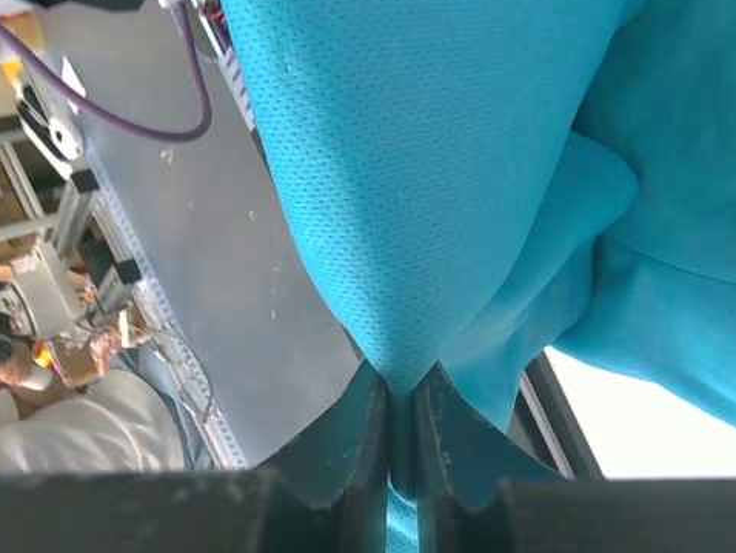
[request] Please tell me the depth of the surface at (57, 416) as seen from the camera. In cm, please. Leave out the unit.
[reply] 96.7
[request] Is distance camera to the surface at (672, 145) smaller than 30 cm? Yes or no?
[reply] Yes.
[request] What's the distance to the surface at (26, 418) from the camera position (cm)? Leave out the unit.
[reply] 96.5
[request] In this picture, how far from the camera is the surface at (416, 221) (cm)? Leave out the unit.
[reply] 11.2
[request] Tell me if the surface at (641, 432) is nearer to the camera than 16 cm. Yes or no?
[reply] No.
